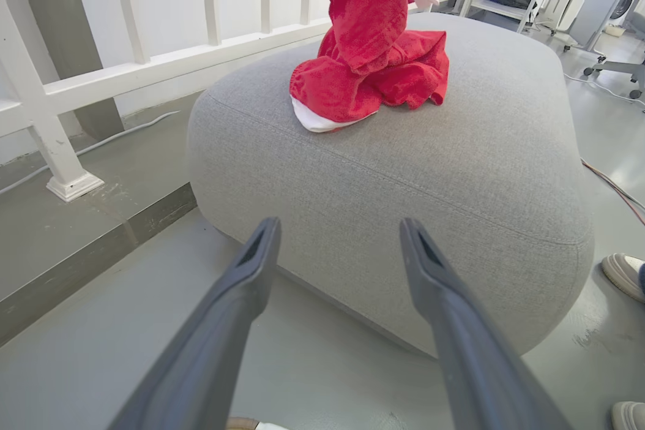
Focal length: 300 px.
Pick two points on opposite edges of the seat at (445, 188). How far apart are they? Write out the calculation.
Real span ≈ 50.1 cm
Opposite edges: (233, 238), (579, 157)
Span in the image = √((579 − 233)² + (238 − 157)²) = 355 px
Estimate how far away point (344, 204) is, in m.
0.336
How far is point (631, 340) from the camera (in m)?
0.576
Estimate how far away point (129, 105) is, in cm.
78.3
